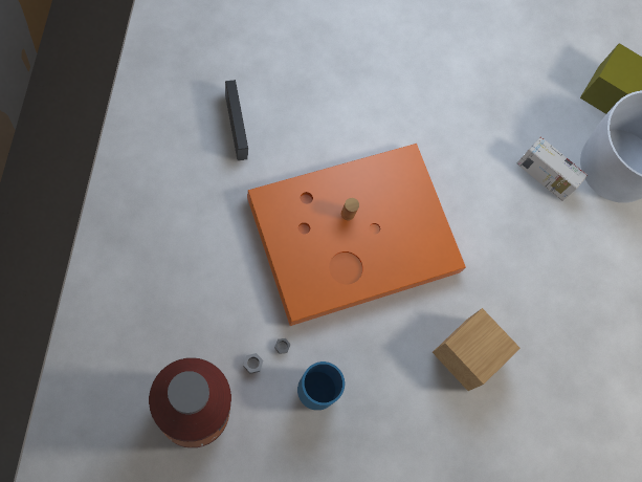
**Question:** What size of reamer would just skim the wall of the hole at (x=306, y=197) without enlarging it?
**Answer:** ~1.2 centimeters

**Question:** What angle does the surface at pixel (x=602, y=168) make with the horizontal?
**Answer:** ~86 deg

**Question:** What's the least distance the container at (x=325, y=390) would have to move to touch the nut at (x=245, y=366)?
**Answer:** ~3.7 centimeters

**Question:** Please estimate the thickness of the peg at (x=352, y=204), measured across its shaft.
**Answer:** ~1.4 centimeters

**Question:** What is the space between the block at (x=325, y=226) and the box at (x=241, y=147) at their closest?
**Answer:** ~3.7 centimeters

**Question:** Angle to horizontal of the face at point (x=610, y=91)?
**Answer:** ~90 deg

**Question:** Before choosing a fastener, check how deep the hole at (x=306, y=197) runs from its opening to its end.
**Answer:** ~0.7 centimeters

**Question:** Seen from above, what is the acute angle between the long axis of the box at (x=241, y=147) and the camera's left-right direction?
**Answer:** ~79 deg

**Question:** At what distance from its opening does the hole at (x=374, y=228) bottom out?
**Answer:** ~0.3 centimeters

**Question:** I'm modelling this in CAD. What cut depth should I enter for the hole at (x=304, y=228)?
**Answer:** ~0.5 centimeters

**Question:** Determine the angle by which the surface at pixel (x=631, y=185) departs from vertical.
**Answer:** ~4 deg

